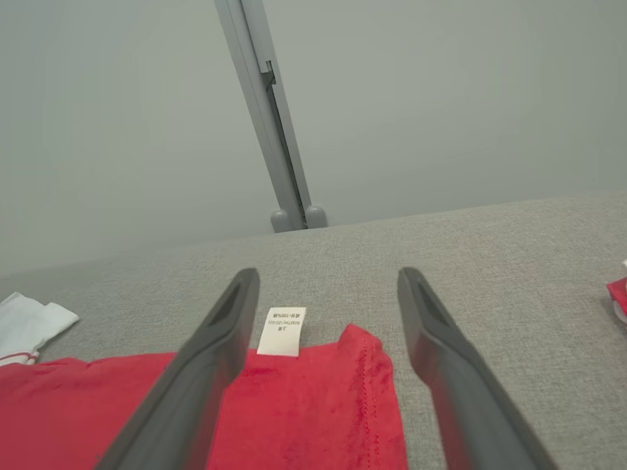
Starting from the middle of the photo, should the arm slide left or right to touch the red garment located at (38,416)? Left
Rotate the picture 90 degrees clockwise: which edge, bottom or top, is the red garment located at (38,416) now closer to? Top
